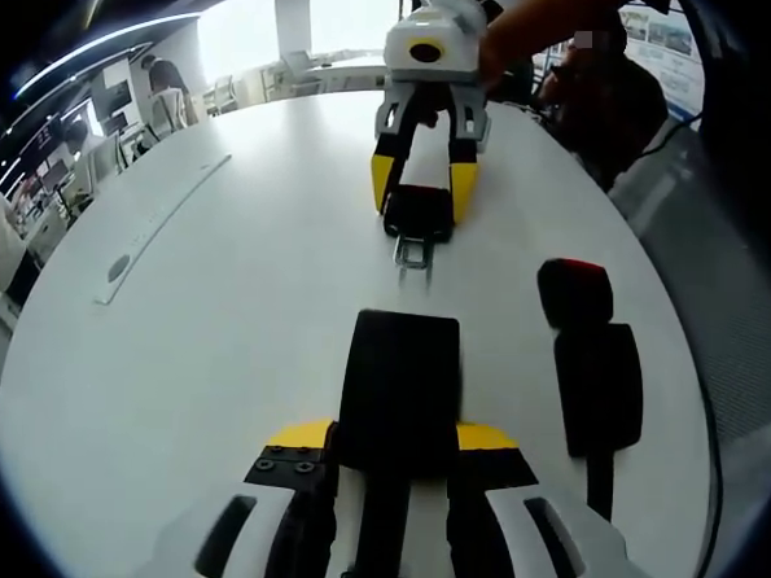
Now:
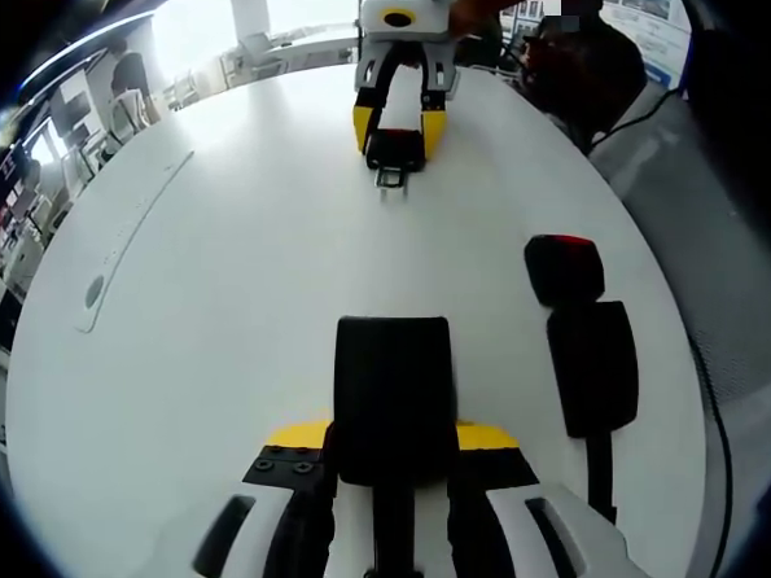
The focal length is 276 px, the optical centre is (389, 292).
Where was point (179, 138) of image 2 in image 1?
[216, 142]
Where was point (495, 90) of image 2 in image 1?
[522, 126]
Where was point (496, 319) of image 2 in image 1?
[506, 336]
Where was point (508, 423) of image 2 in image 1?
[510, 435]
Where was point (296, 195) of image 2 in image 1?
[326, 206]
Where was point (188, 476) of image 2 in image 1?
[182, 453]
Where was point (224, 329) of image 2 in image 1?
[244, 319]
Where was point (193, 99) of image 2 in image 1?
[232, 107]
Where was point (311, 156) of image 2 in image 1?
[344, 173]
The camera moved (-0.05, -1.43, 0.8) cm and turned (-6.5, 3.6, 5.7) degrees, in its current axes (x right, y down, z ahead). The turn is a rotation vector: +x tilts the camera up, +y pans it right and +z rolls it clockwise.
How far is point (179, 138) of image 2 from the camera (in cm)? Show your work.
In image 1: (216, 142)
Lens distortion: too large to triangulate
Depth ≈ 36.4 cm
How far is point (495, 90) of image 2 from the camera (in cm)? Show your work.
In image 1: (522, 126)
Lens distortion: too large to triangulate
Depth ≈ 41.0 cm
